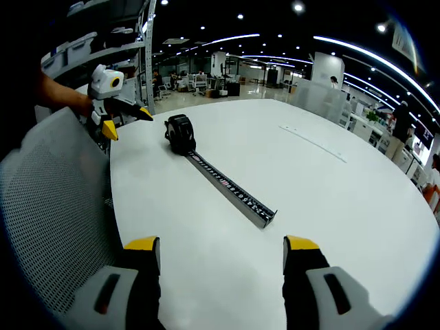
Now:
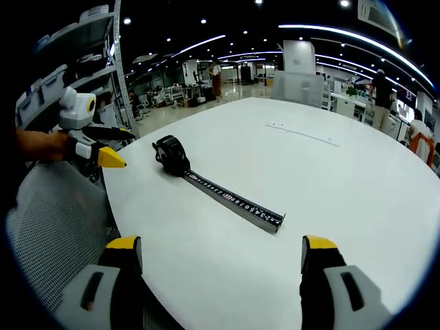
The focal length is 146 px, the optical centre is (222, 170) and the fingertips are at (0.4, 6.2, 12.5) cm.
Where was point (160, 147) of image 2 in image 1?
[171, 123]
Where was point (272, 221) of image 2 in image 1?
[263, 215]
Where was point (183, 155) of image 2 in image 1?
[191, 135]
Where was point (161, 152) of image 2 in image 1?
[170, 128]
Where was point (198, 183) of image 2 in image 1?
[199, 165]
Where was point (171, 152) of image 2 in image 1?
[180, 129]
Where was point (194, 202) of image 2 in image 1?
[191, 181]
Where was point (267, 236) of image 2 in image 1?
[255, 229]
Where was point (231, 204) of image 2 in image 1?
[226, 190]
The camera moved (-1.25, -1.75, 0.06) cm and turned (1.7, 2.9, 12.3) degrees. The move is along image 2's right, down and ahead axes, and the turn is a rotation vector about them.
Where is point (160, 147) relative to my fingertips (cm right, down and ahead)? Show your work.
Same point in image 1: (171, 123)
Lens distortion: small
Corrected for the turn = (171, 123) rotated by (-1.7, -2.9, -12.3) degrees = (154, 140)
Parallax in y = 140 − 147 = -7 px, too small to triangulate
Depth by eye ≈ 30.6 cm
Right of the camera ≈ -14.1 cm
Down from the camera ≈ -5.1 cm
Offset = (right, down, depth) − fingertips = (-14.1, -5.1, 30.6) − (0.4, 6.2, 12.5) = (-14.5, -11.3, 18.1) cm
If I closed now, would that point be between the fingertips? no
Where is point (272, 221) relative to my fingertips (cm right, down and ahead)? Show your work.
Same point in image 1: (263, 215)
Lens distortion: too large to triangulate
Depth by eye ≈ 19.5 cm
Right of the camera ≈ 7.3 cm
Down from the camera ≈ 7.6 cm
Offset = (right, down, depth) − fingertips = (7.3, 7.6, 19.5) − (0.4, 6.2, 12.5) = (6.9, 1.4, 7.0) cm
If I closed now, would that point be between the fingertips? no
